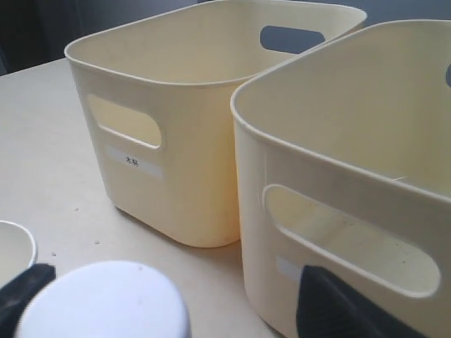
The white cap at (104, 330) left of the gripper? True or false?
True.

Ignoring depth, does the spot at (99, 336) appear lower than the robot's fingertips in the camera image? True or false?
True.

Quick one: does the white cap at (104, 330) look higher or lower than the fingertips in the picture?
The white cap at (104, 330) is lower in the picture.

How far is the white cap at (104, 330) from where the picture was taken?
8.3 centimeters, roughly.

